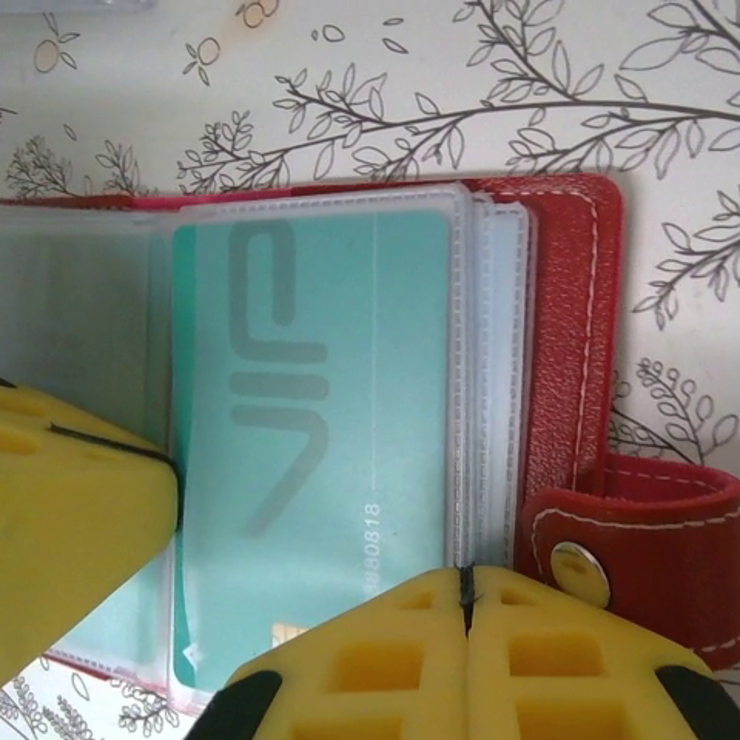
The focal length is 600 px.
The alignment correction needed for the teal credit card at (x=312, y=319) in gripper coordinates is 25 millimeters to the left and 37 millimeters up.
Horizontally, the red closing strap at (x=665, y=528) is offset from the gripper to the right.
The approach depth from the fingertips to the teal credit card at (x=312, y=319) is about 25 millimeters.
